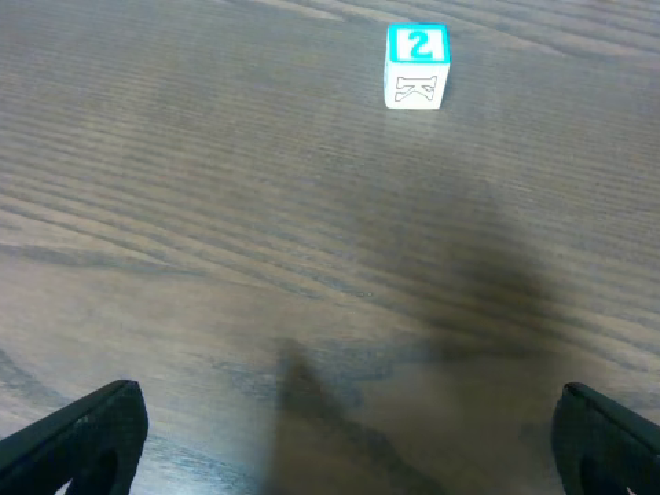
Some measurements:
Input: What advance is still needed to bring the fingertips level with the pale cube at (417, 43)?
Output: 6.7 inches or so.
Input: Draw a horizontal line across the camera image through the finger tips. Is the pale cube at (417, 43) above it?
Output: Yes.
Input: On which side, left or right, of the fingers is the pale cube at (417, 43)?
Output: My answer: right.
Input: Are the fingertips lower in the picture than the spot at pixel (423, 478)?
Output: No.
